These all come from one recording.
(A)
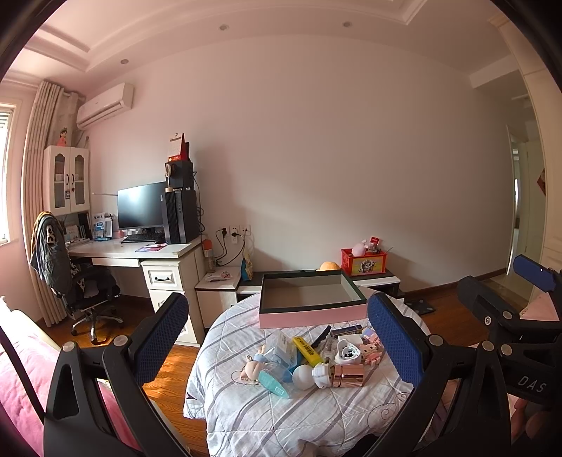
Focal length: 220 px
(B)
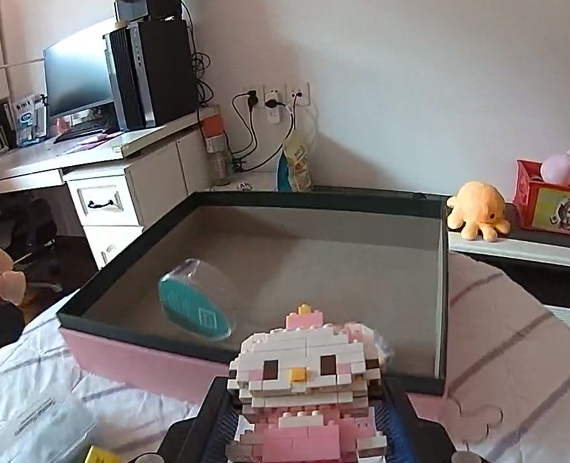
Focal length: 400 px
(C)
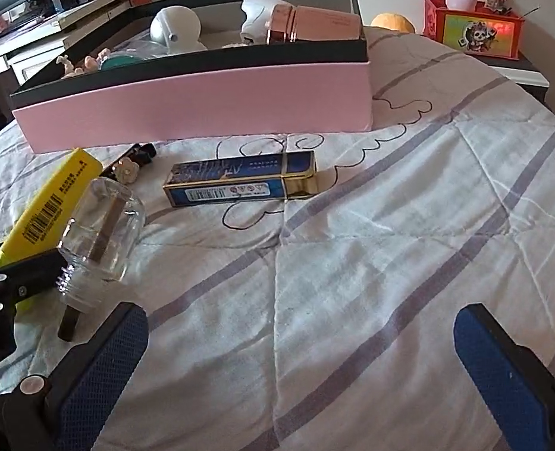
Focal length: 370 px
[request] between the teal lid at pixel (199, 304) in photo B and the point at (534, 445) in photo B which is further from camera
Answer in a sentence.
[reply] The teal lid at pixel (199, 304) in photo B lies farther out.
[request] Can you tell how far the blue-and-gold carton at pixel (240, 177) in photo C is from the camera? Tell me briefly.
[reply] 0.18 m or so.
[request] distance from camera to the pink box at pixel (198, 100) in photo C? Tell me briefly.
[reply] 0.22 m, roughly.
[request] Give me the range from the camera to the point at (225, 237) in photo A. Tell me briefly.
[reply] About 1.72 m.
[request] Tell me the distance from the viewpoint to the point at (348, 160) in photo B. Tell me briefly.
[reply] Approximately 1.41 m.
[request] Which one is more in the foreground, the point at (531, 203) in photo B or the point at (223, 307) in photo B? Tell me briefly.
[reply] Looks like the point at (223, 307) in photo B.
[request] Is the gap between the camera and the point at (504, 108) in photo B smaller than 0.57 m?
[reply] no
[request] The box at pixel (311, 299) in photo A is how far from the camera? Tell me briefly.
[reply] Estimated at 0.65 m.
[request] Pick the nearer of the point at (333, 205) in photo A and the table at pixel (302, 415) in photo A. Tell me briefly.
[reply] The table at pixel (302, 415) in photo A.
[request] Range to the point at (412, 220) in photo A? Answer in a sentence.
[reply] It's 1.69 m away.
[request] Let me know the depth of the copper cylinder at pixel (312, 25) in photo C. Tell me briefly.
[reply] Looks like 0.19 m.
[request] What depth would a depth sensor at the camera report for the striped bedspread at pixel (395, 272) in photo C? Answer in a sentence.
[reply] It's roughly 0.14 m from the lens.
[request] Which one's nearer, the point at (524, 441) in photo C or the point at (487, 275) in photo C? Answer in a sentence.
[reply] I'd say the point at (524, 441) in photo C.
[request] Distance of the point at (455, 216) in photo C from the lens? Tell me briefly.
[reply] Around 0.16 m.
